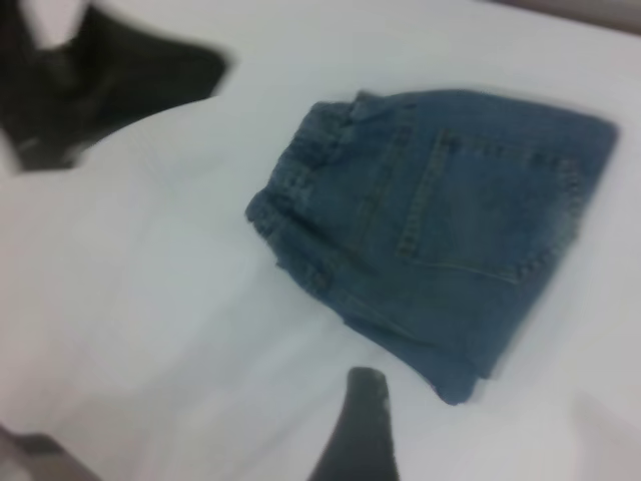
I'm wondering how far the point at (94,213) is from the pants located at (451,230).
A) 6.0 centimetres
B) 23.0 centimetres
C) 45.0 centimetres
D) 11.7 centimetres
C
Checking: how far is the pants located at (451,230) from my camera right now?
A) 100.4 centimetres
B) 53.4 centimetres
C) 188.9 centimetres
B
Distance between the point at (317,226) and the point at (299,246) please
2.5 centimetres
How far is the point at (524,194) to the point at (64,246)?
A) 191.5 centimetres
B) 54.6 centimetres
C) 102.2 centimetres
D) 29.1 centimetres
B
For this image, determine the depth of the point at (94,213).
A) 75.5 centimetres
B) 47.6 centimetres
A
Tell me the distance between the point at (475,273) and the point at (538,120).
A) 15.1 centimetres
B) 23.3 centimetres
A
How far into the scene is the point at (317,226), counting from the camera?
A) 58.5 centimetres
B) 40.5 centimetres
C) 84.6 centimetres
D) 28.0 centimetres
A
